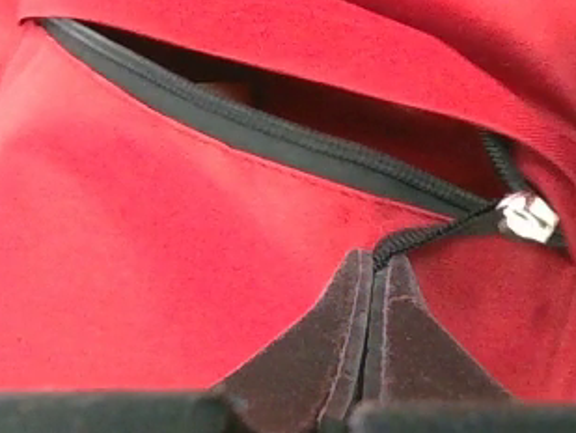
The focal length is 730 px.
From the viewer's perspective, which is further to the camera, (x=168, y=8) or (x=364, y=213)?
(x=168, y=8)

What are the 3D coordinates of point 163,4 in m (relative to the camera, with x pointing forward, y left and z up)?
(0.224, 0.037, 0.064)

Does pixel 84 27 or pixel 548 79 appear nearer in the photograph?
pixel 548 79

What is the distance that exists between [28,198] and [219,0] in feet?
0.286

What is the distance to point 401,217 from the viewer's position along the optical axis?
196mm

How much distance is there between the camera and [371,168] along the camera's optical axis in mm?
196

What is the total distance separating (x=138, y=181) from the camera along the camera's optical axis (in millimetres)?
228

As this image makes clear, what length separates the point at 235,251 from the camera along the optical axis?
212 millimetres

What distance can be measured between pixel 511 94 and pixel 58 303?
6.09 inches

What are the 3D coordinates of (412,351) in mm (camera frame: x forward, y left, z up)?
(93, -16, -17)

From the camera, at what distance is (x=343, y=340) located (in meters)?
0.099

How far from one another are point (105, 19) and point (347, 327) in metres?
0.156

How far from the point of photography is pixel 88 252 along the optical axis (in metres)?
0.239

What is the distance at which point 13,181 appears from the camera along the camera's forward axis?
247 millimetres

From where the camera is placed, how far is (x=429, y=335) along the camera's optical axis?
99mm

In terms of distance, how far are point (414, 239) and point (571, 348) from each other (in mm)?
66

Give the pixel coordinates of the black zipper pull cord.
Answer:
(433, 237)
